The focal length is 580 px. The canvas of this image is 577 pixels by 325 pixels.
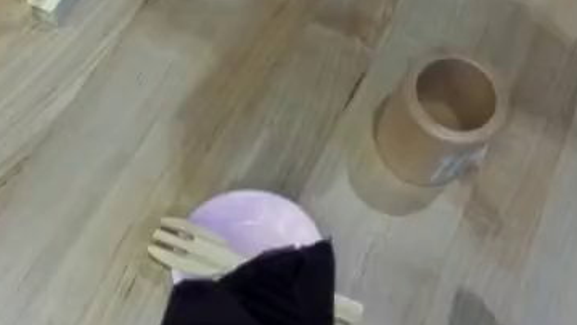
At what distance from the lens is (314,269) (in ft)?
0.58

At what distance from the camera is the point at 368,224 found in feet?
1.08

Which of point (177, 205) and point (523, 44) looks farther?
point (523, 44)

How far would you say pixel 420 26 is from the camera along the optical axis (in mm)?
390

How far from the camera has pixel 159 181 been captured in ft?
1.07

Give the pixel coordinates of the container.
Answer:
(442, 115)

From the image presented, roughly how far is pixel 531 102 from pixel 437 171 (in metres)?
0.10

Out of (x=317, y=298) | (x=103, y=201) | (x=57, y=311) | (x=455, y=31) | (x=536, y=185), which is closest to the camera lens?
(x=317, y=298)

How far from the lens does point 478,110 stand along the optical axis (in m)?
0.32

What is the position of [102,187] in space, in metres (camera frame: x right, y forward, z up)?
(-0.099, 0.322, -0.014)

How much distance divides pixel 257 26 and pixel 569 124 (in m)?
0.21

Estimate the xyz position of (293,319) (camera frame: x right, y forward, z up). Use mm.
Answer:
(1, 166, -45)

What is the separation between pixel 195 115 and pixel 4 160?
10.2 centimetres

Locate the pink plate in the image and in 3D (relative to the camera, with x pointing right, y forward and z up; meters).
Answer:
[254, 221], at (-0.018, 0.317, -0.032)

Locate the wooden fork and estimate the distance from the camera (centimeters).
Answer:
(195, 250), 29.3 centimeters

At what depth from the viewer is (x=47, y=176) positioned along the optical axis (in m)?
0.32

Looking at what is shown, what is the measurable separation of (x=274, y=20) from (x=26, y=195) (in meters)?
0.18

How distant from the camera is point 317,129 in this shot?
351 millimetres

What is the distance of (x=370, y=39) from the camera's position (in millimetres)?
382

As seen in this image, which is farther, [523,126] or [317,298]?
[523,126]
